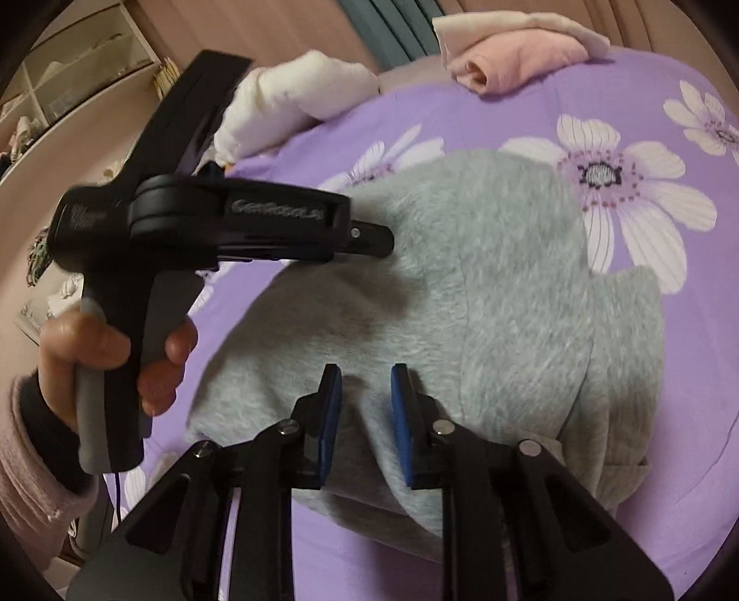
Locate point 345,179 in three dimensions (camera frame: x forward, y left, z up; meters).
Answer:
(0.399, 0.039, 0.188)

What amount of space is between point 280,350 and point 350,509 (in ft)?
0.287

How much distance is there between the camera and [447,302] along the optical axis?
135 millimetres

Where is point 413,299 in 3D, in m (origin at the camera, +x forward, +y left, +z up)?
(0.145, -0.022, 0.002)

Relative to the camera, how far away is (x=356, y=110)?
1.459ft

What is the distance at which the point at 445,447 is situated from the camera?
72 mm

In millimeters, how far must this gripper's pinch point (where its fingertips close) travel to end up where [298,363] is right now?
40

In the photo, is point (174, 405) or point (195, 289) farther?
point (174, 405)

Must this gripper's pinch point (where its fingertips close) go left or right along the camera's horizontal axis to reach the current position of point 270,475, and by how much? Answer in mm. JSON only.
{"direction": "left", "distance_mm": 26}

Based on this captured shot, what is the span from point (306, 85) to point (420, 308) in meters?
0.477

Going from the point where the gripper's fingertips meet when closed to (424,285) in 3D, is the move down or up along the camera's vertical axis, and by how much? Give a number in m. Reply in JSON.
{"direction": "up", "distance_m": 0.046}

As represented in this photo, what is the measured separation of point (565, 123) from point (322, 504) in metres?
0.398

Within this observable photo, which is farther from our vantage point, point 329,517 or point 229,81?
point 329,517

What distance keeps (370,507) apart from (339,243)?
4.41 inches

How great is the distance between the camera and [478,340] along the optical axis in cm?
11.8

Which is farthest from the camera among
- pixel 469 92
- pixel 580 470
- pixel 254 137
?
pixel 254 137

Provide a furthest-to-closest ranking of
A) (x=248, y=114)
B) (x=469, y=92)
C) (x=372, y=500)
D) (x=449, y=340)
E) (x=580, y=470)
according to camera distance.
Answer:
(x=248, y=114) > (x=469, y=92) > (x=449, y=340) > (x=372, y=500) > (x=580, y=470)

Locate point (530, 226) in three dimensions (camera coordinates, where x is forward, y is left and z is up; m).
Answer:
(0.107, -0.070, 0.034)

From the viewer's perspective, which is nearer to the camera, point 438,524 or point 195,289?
point 438,524

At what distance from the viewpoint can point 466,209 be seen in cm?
12.9

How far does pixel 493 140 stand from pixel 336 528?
36.4 cm

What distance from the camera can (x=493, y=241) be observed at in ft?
0.390

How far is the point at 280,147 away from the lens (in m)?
0.564

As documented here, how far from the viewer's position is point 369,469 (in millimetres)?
106

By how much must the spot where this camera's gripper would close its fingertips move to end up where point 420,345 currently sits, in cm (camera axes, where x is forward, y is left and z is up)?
(0.4, -2.3, 1.7)

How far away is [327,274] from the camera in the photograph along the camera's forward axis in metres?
0.173

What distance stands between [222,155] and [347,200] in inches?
29.92
